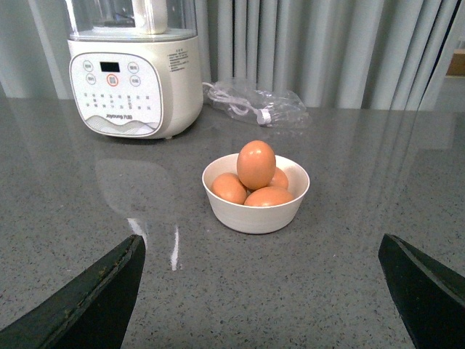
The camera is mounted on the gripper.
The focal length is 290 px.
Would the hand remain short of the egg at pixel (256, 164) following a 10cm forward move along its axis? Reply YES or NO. YES
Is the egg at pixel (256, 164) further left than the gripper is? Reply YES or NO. NO
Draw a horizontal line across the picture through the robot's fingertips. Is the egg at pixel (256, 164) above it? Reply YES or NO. YES
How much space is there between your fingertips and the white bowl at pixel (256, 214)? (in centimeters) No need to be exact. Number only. 19
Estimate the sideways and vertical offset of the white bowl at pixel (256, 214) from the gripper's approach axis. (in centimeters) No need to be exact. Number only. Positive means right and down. 1, 10
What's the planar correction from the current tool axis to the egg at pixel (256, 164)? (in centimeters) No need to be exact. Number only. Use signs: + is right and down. 2, 7
